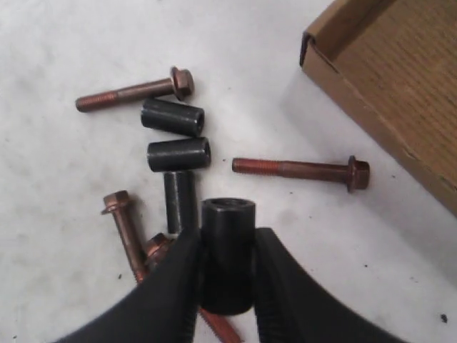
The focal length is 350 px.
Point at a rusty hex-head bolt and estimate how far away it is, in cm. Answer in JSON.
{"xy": [118, 201], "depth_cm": 20.0}
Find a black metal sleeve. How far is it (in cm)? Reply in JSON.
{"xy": [166, 116], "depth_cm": 20.0}
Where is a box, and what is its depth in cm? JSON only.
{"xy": [381, 56], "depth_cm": 20.5}
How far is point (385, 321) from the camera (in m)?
0.19
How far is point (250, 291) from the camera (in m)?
0.11
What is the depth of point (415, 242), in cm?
19.2
